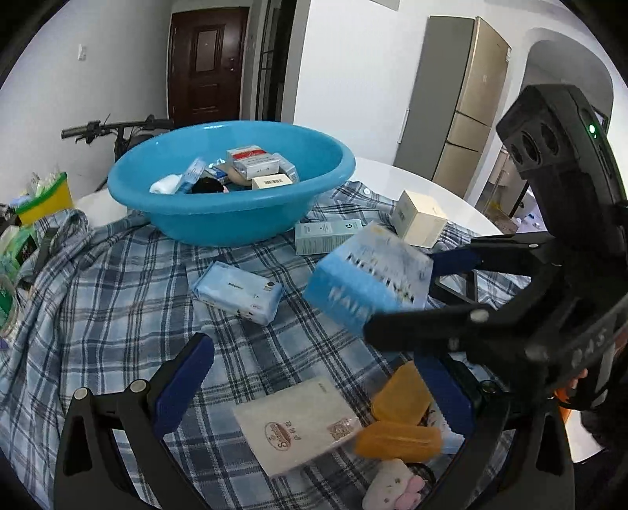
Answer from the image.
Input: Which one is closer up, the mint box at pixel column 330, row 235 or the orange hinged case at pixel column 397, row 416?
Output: the orange hinged case
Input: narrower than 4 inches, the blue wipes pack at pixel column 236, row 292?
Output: yes
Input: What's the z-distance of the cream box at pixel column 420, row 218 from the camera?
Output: approximately 11.6 inches
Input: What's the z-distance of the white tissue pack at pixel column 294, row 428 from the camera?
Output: approximately 5.3 inches
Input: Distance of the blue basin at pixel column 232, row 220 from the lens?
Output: approximately 8.7 inches
